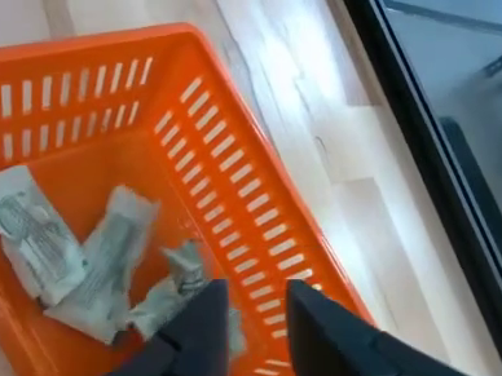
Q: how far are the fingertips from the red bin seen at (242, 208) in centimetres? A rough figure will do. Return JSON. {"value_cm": 8}
